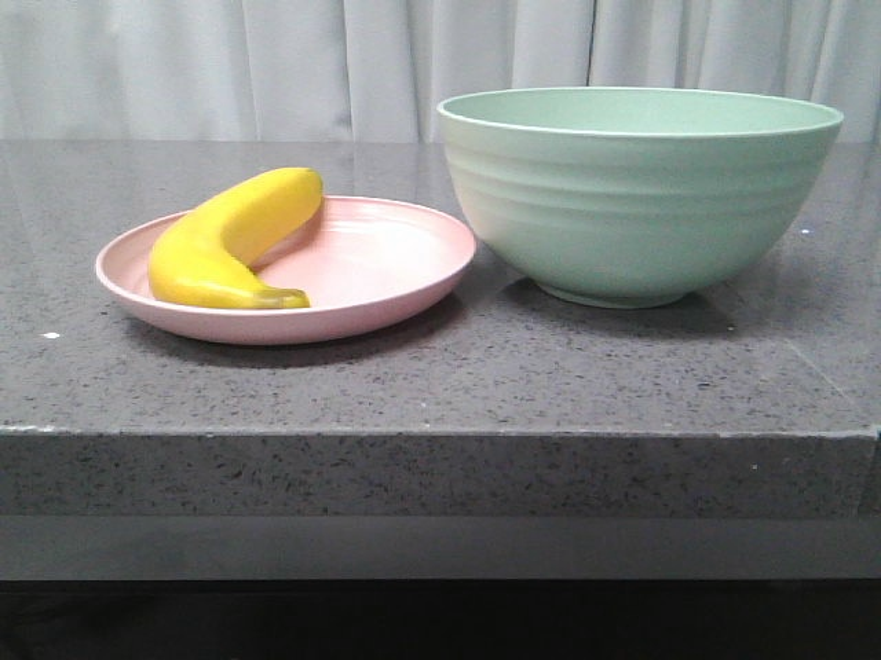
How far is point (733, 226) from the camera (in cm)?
29.1
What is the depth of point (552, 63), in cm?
79.6
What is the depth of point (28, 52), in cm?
79.8
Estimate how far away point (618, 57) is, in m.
0.797
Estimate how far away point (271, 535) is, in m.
0.294
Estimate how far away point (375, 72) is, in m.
0.798
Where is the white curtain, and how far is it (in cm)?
(70, 69), 80.5 cm
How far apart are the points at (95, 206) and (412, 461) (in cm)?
77.8
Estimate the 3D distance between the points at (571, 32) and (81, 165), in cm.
62.1
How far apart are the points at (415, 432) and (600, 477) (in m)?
0.073
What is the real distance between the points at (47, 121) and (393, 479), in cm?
80.3
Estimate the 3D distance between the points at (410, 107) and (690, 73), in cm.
34.8
